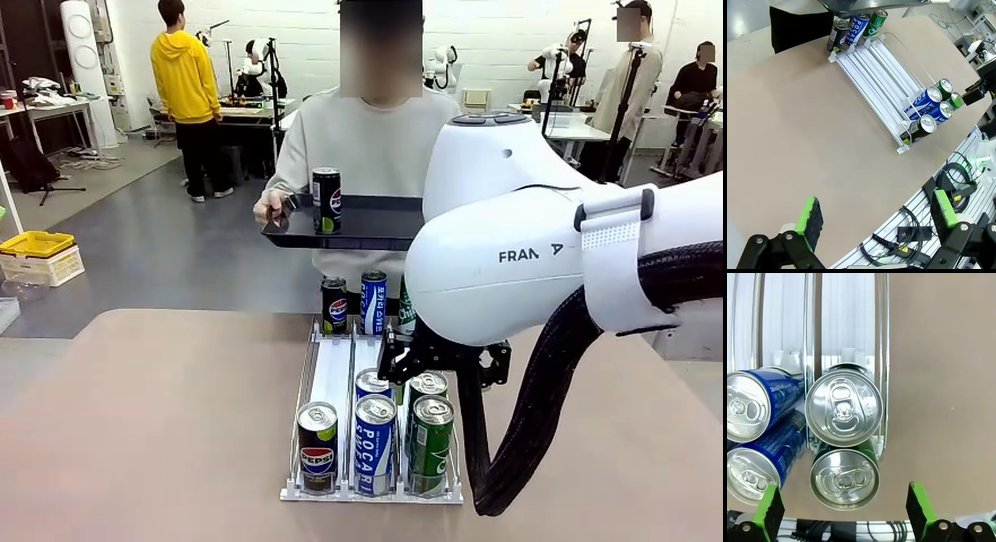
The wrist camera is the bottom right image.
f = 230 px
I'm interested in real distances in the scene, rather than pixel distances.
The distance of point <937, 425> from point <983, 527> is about 22 cm.
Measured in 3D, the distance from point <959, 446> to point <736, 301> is 37 cm.
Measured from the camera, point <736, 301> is 25 cm away.
